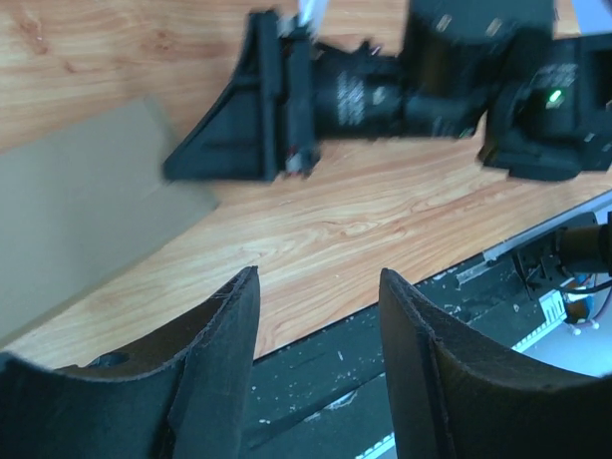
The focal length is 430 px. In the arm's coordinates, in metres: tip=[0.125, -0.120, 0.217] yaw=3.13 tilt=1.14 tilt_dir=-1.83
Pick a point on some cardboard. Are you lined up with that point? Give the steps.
Cardboard: pixel (23, 229)
Going straight down, the gripper lands at: (185, 290)
Error right in the picture ≈ -0.109 m
Error up in the picture ≈ 0.036 m
Picture right, in the arm's axes = (cos(yaw), sin(yaw)) = (cos(3.13), sin(3.13)) = (-1.000, 0.012)
Picture up, in the arm's axes = (-sin(yaw), cos(yaw)) = (-0.012, -1.000)
Move = error right · picture right + error up · picture up = -0.109 · (-1.000, 0.012) + 0.036 · (-0.012, -1.000) = (0.109, -0.037) m
Target = tip + move = (0.125, -0.120) + (0.109, -0.037) = (0.234, -0.157) m
Distance to move = √(0.109² + (-0.037)²) = 0.115 m
Lined up (within 0.02 m)? 0.115 ≥ 0.02, so no
